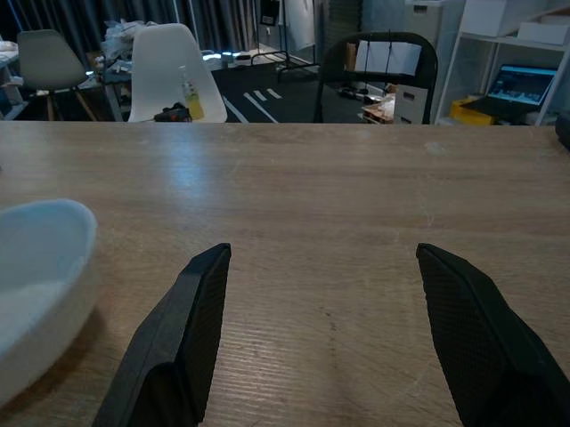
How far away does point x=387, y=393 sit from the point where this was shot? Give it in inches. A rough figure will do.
Approximately 8 inches.
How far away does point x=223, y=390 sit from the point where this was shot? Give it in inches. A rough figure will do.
Approximately 8 inches.
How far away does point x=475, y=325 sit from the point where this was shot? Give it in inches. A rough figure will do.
Approximately 3 inches.
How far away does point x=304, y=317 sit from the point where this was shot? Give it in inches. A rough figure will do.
Approximately 10 inches.
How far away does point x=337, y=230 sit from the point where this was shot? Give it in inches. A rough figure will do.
Approximately 13 inches.
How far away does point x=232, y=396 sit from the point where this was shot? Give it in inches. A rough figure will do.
Approximately 8 inches.
